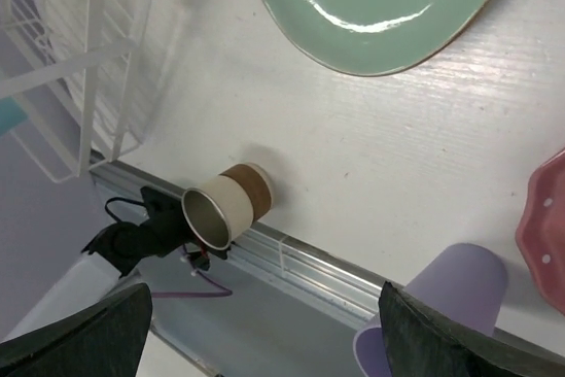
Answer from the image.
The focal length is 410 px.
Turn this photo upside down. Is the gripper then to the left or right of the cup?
Left.
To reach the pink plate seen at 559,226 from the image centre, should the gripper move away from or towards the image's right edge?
Towards.
